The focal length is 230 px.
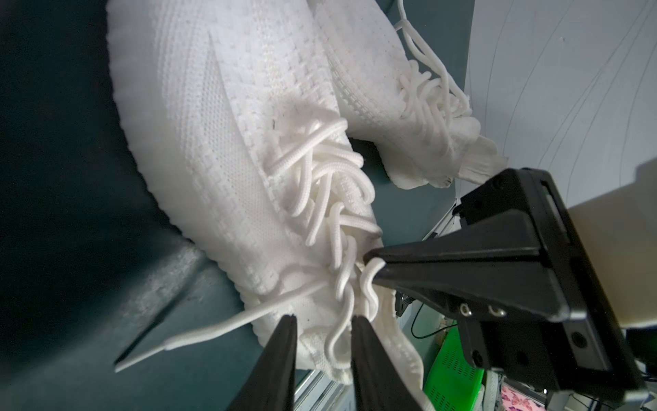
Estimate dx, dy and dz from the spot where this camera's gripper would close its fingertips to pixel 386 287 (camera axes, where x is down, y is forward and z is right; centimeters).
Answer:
(-0.6, 2.9, 3.3)

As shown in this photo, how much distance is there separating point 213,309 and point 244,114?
0.342 feet

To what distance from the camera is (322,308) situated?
11.8 cm

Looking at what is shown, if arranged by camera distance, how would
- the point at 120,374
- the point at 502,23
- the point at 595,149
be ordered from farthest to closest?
the point at 502,23 > the point at 595,149 > the point at 120,374

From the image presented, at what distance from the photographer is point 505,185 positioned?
0.424 feet

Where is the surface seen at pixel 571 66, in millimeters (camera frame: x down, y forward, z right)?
(-256, 471, 507)

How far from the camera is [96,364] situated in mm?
95

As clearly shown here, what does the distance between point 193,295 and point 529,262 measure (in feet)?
0.539

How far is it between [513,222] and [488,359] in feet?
0.241

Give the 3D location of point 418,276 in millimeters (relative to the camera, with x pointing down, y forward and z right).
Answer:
(35, 110, 45)

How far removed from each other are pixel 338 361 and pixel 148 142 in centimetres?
12.3

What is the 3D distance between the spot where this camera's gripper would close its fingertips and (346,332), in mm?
24

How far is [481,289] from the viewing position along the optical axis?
0.339 feet

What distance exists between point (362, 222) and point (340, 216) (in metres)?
0.013

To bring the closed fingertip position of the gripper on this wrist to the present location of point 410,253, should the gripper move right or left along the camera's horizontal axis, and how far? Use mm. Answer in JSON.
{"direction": "right", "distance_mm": 41}

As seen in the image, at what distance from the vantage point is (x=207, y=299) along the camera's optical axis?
0.420ft

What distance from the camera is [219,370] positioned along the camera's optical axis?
0.465ft

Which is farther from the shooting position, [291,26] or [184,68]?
[291,26]

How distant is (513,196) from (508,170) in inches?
0.56

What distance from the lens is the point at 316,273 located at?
0.112 m

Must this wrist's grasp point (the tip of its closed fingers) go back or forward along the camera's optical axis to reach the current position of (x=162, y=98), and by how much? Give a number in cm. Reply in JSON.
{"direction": "back", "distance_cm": 1.8}

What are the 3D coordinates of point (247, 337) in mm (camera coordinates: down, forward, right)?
(87, 154, -52)

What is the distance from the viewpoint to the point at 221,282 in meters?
0.133

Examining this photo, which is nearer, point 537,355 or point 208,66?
point 208,66

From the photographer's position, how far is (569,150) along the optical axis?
1.641 ft

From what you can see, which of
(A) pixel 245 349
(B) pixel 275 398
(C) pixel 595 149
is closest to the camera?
(B) pixel 275 398

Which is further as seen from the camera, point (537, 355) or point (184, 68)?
point (537, 355)
